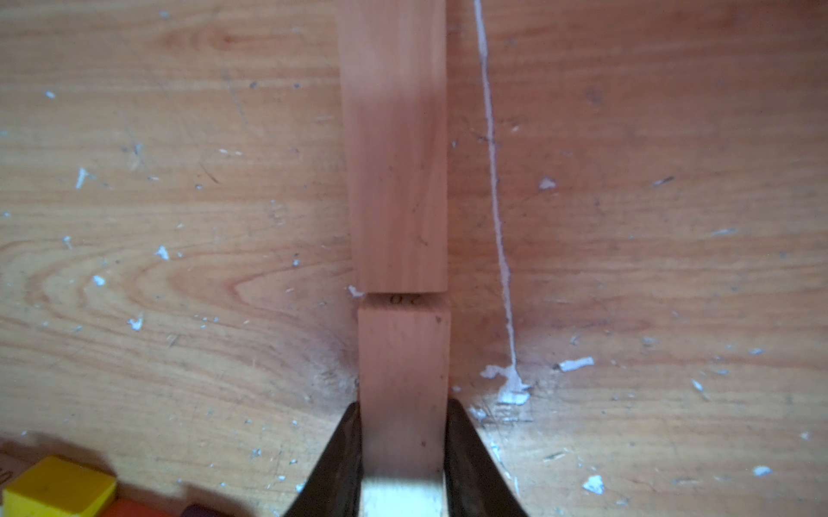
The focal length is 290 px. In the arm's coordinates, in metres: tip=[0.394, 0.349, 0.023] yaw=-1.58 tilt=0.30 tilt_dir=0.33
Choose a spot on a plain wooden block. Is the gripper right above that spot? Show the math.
Plain wooden block: pixel (404, 358)
Where the gripper would land: (407, 417)
Offset right in the image ≈ 0.000 m
Offset up in the image ≈ 0.025 m
Image right, in the arm's axes = (cos(yaw), sin(yaw)) = (cos(-1.58), sin(-1.58)) = (-0.009, -1.000)
Image up, in the arm's axes = (-sin(yaw), cos(yaw)) = (1.000, -0.009)
Move = offset right * image right + offset up * image up = 0.000 * (-0.009, -1.000) + 0.025 * (1.000, -0.009) = (0.025, 0.000) m
Target = tip + move = (0.394, 0.349) + (0.025, 0.000) = (0.419, 0.349) m
Length of the move = sqrt(0.025^2 + 0.000^2) = 0.025 m
Lined up (within 0.02 m)? 0.025 >= 0.02, so no
